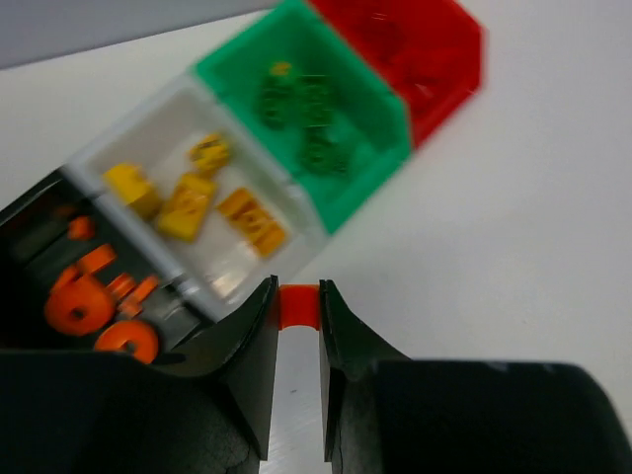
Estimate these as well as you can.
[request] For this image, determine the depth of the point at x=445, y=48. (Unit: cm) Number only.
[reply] 37.8
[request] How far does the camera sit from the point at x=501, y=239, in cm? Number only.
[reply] 42.3
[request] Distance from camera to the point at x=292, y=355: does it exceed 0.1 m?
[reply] No.
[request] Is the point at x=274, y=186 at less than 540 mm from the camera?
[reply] Yes.
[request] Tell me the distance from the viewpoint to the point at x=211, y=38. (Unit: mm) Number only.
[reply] 403
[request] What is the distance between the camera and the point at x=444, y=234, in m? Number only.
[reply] 0.413
